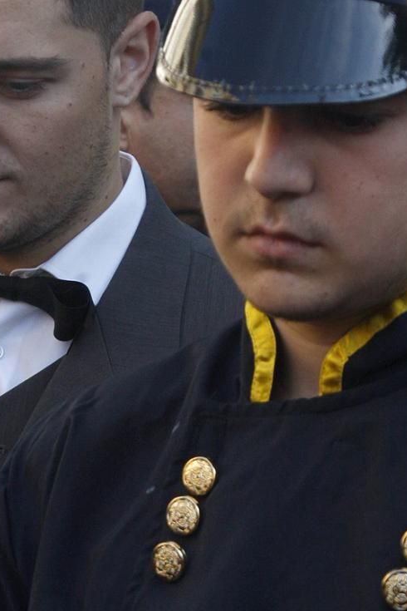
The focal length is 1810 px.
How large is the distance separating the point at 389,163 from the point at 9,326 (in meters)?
1.10

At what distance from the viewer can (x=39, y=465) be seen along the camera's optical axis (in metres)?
2.20

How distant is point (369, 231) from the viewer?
187 centimetres

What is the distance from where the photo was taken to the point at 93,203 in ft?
9.72

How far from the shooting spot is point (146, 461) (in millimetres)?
2095

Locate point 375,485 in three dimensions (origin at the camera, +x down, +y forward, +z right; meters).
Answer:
(0.18, 1.85, 0.18)

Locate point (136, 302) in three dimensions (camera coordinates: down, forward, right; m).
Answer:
(0.00, 2.87, -0.11)

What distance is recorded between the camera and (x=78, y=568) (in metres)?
2.06

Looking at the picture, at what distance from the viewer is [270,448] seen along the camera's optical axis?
6.39ft

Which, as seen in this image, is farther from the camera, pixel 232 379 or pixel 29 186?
pixel 29 186

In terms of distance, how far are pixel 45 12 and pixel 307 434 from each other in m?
1.21

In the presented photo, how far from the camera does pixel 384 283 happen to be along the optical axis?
1898 mm

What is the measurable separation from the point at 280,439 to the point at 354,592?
0.21 m

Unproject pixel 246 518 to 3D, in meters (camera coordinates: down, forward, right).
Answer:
(0.22, 1.91, 0.05)

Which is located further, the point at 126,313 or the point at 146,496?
the point at 126,313

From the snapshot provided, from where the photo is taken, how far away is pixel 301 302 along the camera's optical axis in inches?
74.1

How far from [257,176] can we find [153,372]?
392 millimetres

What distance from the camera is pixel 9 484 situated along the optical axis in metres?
2.23

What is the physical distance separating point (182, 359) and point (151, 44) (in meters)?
1.14

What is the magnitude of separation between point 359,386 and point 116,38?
1.33 metres

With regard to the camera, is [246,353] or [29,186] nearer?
[246,353]
